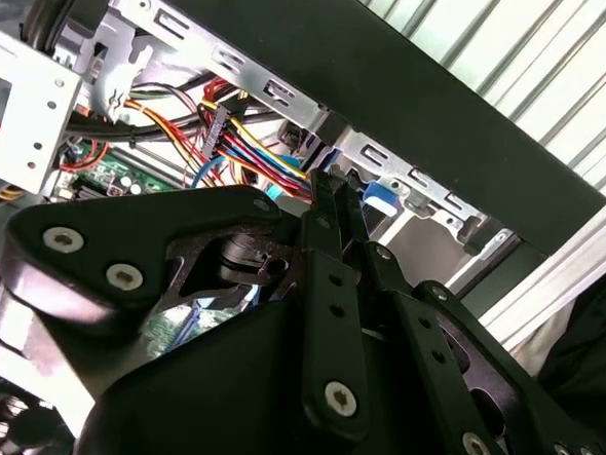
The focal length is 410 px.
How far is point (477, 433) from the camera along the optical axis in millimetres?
70

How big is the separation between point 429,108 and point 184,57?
21.4 cm

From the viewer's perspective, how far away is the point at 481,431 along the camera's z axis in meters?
0.07

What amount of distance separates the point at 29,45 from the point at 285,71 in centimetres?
9.8

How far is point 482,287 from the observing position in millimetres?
205

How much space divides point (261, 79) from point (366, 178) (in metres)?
0.07

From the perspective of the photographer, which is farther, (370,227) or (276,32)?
(370,227)

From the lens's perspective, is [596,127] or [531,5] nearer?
[531,5]

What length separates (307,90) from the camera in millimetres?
152

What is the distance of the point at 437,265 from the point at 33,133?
0.738ft

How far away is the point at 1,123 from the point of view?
165mm

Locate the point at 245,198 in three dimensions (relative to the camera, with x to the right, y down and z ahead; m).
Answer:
(-0.015, -0.008, 0.110)

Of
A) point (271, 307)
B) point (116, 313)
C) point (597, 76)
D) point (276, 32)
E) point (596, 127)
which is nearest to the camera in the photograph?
point (116, 313)

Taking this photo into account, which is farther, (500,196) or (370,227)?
(370,227)

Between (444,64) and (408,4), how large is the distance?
5.4cm

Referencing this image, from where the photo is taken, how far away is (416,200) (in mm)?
201

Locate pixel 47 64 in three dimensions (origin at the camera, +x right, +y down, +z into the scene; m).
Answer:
(-0.096, -0.062, 0.151)

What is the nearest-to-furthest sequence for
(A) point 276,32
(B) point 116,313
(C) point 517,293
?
(B) point 116,313 < (A) point 276,32 < (C) point 517,293

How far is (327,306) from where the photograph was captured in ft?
0.27

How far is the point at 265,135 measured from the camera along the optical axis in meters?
0.33

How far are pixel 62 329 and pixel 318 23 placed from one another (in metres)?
0.12

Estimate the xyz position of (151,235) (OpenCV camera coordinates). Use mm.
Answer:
(-30, 2, 81)

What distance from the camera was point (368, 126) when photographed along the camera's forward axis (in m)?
0.16
